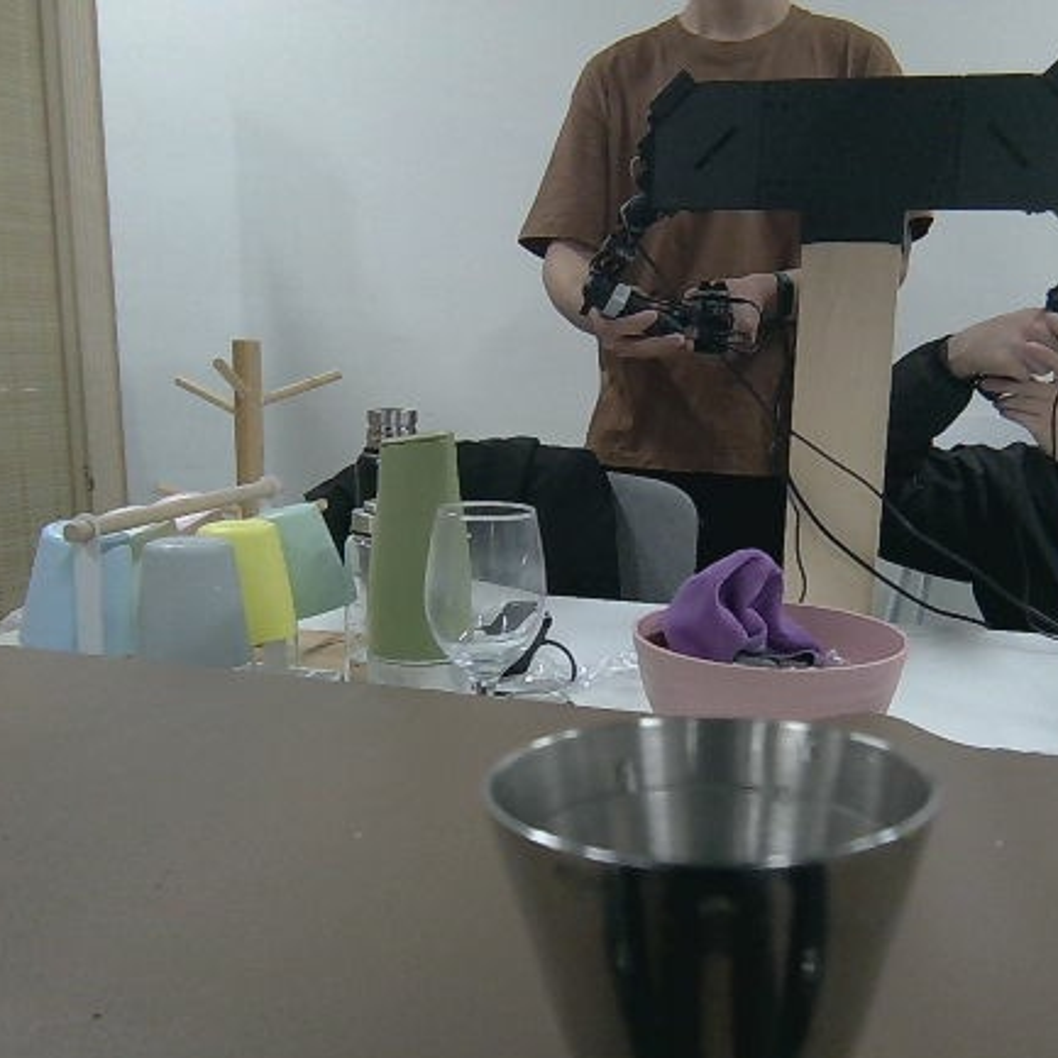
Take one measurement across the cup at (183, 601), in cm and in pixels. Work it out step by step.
Actual size ~ 6.3 cm
Edge pixels: (138, 601), (240, 601)
Apparent size = 240 - 138 = 102 px
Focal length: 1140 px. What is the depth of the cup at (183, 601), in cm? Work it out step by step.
Depth = focal length * actual size / apparent size = 1140 * 6.3 / 102 = 70.4 cm
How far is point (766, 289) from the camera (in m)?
1.477
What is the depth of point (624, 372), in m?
1.634
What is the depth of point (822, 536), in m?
1.162
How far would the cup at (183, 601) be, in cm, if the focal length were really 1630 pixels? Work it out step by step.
Depth = focal length * actual size / apparent size = 1630 * 6.3 / 102 = 100.7 cm
